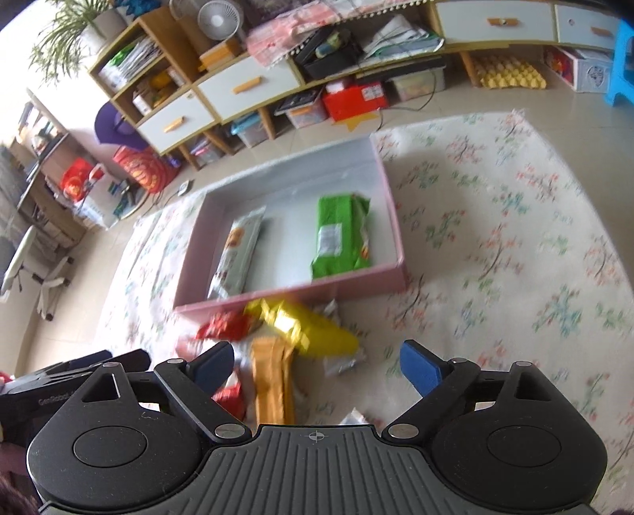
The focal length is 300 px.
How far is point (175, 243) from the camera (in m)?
0.450
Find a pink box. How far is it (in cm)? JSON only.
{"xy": [289, 185], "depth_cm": 39.5}
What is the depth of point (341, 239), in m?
0.260
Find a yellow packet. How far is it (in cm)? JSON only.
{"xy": [309, 331], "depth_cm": 21.8}
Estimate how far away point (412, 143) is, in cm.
35.3
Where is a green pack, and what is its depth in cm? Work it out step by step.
Position in the image: (342, 233)
Endpoints: (317, 236), (367, 236)
Size in pixels = 367 - 317 = 50 px
Actual size ~ 4.7 cm
Distance from the camera = focal length * actual size / size in pixels = 300 * 4.7 / 50 = 28.2 cm
